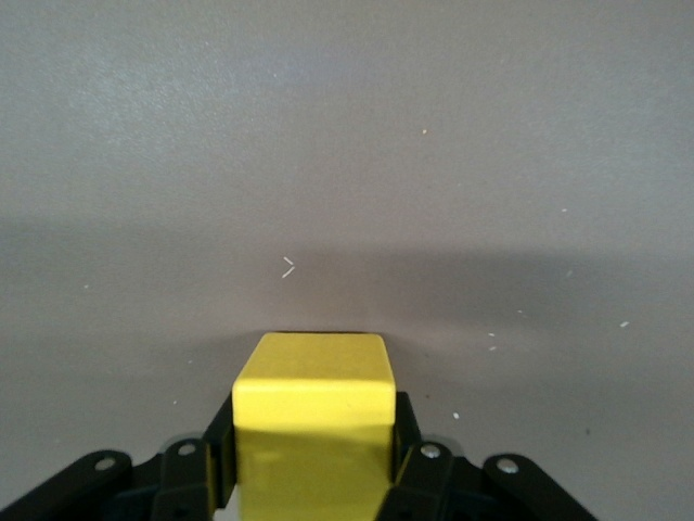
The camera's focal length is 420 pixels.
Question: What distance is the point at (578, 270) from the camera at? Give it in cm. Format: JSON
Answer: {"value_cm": 17.5}

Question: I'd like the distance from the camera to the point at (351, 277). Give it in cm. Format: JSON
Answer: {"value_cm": 17.3}

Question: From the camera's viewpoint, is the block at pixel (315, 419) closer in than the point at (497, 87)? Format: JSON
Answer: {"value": true}

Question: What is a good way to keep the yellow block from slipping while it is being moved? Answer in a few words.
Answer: Grip its opposite sides firmly

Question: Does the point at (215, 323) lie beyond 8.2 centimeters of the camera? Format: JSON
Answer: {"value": true}

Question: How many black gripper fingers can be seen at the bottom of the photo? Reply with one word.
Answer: Two

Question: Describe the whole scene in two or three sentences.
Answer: A yellow block with rounded edges sits between the black jaws of a gripper at the bottom of the view. Behind it is a plain grey surface scattered with small pale specks. A soft, dark band of shadow runs across the surface.

